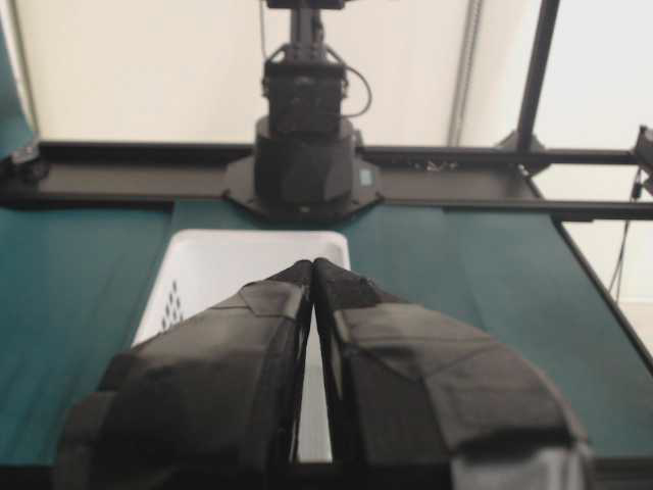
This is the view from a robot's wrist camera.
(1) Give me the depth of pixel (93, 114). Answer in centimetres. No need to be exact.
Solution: Estimated at 147 centimetres.
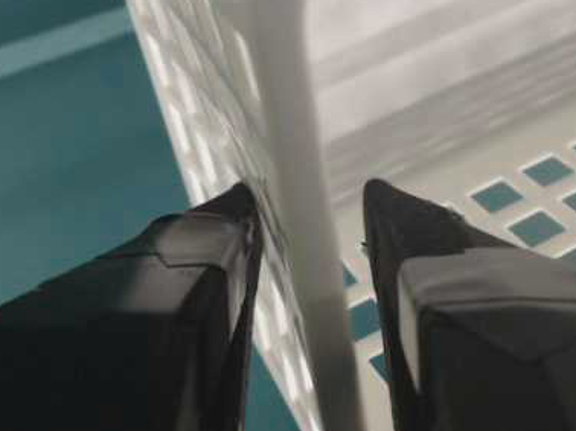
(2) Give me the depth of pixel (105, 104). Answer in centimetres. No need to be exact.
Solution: Estimated at 46 centimetres.
